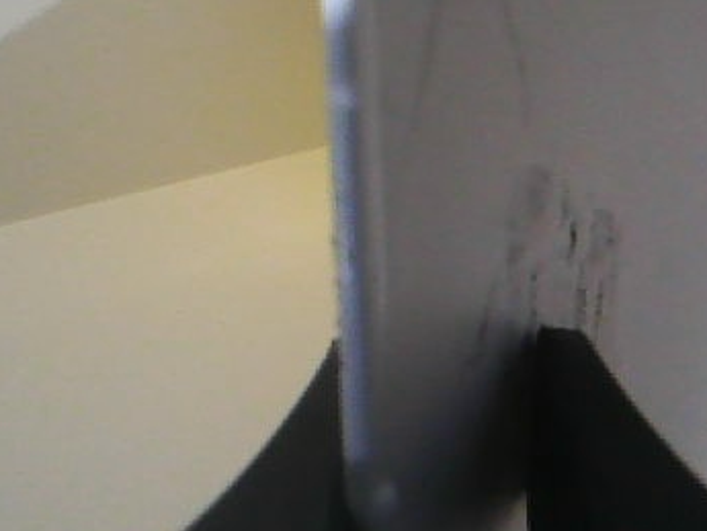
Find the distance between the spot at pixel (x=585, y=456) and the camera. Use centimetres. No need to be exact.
9
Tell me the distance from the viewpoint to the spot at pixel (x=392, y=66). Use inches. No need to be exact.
3
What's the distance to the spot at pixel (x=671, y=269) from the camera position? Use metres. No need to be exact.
0.15
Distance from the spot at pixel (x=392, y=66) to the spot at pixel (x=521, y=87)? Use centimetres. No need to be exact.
2
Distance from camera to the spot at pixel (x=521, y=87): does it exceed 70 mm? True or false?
True.
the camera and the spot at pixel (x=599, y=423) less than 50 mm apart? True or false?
False.
